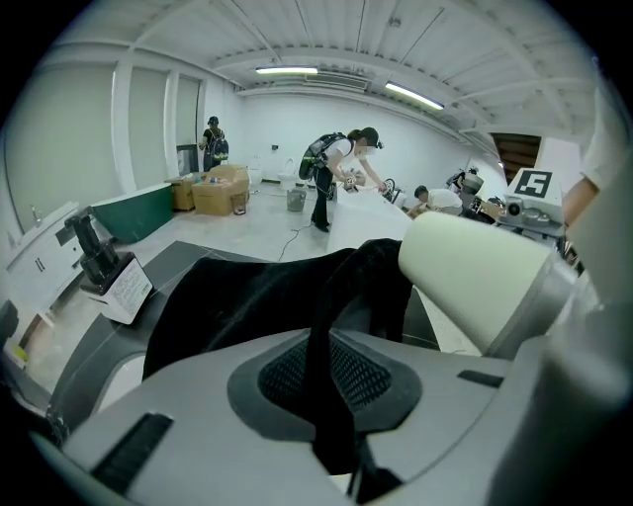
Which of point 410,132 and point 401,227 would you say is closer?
point 401,227

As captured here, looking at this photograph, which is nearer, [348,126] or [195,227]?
[195,227]

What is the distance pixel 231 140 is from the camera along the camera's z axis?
9.911 feet

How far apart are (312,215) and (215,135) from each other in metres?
2.41

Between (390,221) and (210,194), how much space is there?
236.8cm

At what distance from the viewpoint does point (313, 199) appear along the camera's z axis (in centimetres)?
319.4

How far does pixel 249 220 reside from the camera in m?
1.99

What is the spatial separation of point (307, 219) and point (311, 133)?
2773 millimetres

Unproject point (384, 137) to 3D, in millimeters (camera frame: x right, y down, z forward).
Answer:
(1652, -3030, 3088)

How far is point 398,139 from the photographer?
3054mm

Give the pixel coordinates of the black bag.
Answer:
(238,306)

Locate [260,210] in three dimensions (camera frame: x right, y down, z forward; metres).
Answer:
(-0.974, -0.732, 2.313)

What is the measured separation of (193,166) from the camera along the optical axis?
8.150ft

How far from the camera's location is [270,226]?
6.358ft

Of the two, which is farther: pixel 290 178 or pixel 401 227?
pixel 290 178

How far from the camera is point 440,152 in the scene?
3.00 m

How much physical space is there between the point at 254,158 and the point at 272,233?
3.12 m

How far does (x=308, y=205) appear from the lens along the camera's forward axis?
285.3cm
